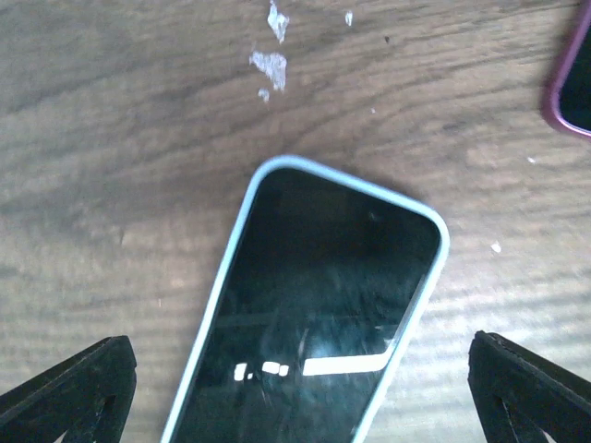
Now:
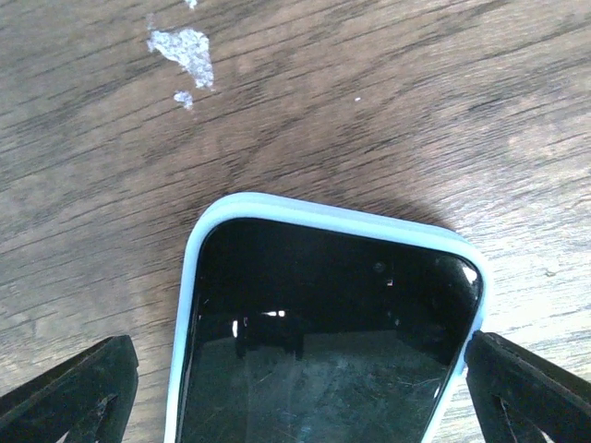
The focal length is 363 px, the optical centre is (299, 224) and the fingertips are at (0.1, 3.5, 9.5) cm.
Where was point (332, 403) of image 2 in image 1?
[329, 318]
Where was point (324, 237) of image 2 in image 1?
[342, 188]
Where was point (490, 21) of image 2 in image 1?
[460, 76]
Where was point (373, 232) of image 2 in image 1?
[373, 192]
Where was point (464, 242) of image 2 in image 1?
[432, 209]
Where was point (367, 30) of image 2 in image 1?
[384, 71]
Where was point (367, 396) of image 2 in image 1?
[353, 318]
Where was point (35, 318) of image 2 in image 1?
[125, 229]
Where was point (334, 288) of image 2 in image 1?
[343, 225]
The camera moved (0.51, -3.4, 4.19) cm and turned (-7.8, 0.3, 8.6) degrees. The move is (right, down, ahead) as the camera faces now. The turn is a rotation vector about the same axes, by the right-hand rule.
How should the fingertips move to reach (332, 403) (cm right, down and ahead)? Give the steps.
Same point in image 1: (329, 318)
Lens distortion: small
Corrected for the turn = (329, 318) rotated by (7.8, -0.3, -8.6) degrees = (336, 262)
Shift in y = 262 - 403 = -141 px
Pixels from centre = 262 - 224 = 38 px
Depth = (focal length × move down - pixels from centre × move ahead) / shift = (363 × (-3.4) - 38 × 4.19) / (-141) = (-1234.2 - 159.22) / (-141) = -1393.42 / (-141) = 9.9 cm
Right of the camera = (x - centre x) × depth / focal length = (332 - 299) × 9.9 / 363 = 0.9 cm
Down from the camera = (y - centre y) × depth / focal length = (403 - 224) × 9.9 / 363 = 4.9 cm
From the fingertips = (right, down, depth) - fingertips = (0.9, 4.9, 9.9) - (0.1, 3.5, 9.5) = (0.8, 1.4, 0.4) cm
Would the fingertips close on that exact spot? maybe
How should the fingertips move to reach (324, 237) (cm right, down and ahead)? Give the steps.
Same point in image 1: (342, 188)
Lens distortion: small
Corrected for the turn = (342, 188) rotated by (7.8, -0.3, -8.6) degrees = (331, 131)
Shift in y = 131 - 237 = -106 px
Pixels from centre = 131 - 224 = -93 px
Depth = (focal length × move down - pixels from centre × move ahead) / shift = (363 × (-3.4) - (-93) × 4.19) / (-106) = (-1234.2 - (-389.67)) / (-106) = -844.53 / (-106) = 8.0 cm
Right of the camera = (x - centre x) × depth / focal length = (324 - 299) × 8.0 / 363 = 0.6 cm
Down from the camera = (y - centre y) × depth / focal length = (237 - 224) × 8.0 / 363 = 0.3 cm
From the fingertips = (right, down, depth) - fingertips = (0.6, 0.3, 8.0) - (0.1, 3.5, 9.5) = (0.5, -3.2, -1.5) cm
Would the fingertips close on that exact spot? no
